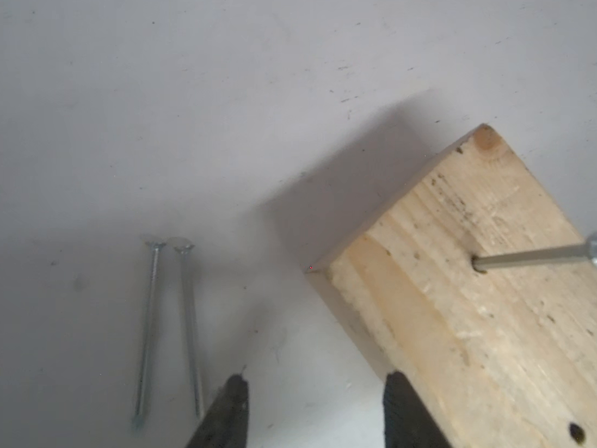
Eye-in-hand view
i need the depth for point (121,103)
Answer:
Point (121,103) sits about 0.149 meters away.
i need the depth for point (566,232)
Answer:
Point (566,232) sits about 0.122 meters away.
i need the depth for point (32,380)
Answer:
Point (32,380) sits about 0.132 meters away.
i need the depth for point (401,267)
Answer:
Point (401,267) sits about 0.113 meters away.
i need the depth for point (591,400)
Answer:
Point (591,400) sits about 0.114 meters away.
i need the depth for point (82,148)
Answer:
Point (82,148) sits about 0.145 meters away.
